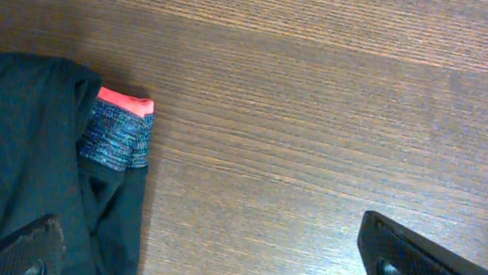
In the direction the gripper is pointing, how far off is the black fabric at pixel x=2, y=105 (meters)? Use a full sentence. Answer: The axial distance from the jaws to the black fabric at pixel x=2, y=105 is 0.096 meters.
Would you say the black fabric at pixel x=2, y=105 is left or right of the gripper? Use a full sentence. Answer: In the photo, the black fabric at pixel x=2, y=105 is found to the left of the gripper.
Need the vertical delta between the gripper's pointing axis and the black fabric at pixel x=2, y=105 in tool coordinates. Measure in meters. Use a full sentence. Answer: The up/down offset of the black fabric at pixel x=2, y=105 from the tool axis, in the gripper's own frame, is 0.001 meters up.
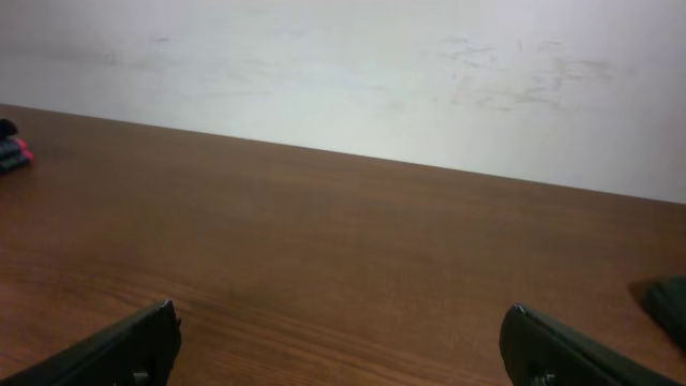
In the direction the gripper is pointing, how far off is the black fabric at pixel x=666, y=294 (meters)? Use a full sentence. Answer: The axial distance from the jaws to the black fabric at pixel x=666, y=294 is 0.191 meters.
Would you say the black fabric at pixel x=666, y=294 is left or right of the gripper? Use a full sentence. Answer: In the photo, the black fabric at pixel x=666, y=294 is found to the right of the gripper.
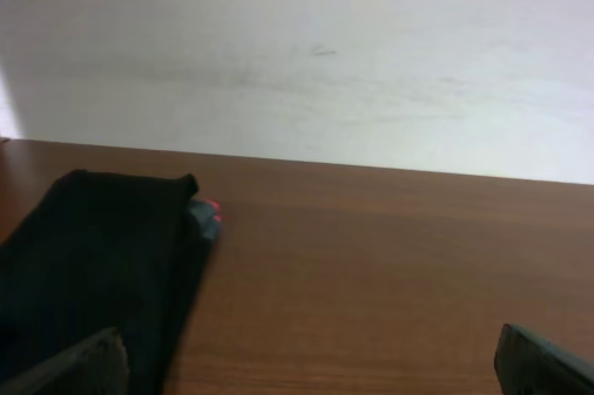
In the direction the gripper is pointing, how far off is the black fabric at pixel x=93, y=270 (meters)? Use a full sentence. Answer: The axial distance from the jaws to the black fabric at pixel x=93, y=270 is 0.190 meters.
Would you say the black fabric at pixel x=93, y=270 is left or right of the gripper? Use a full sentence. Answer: In the photo, the black fabric at pixel x=93, y=270 is found to the left of the gripper.
